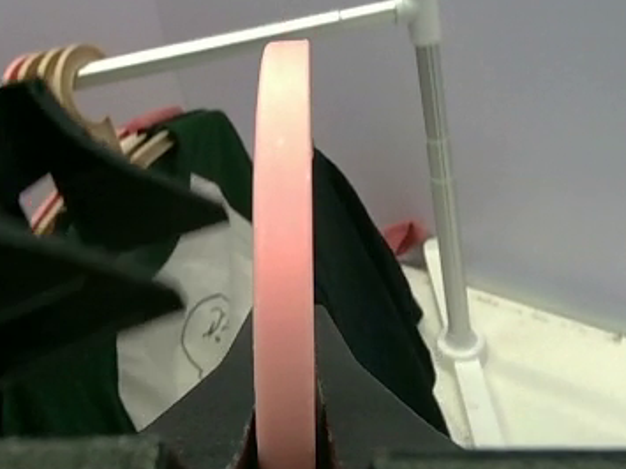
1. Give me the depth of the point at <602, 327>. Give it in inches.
around 32.2 inches
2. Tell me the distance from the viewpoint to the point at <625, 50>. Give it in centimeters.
around 64.8 centimeters
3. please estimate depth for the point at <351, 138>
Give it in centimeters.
around 93.3 centimeters
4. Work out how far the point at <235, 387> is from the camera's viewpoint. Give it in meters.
around 0.095 meters
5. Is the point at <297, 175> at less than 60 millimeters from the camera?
no
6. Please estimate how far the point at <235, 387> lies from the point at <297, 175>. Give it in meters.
around 0.030 meters
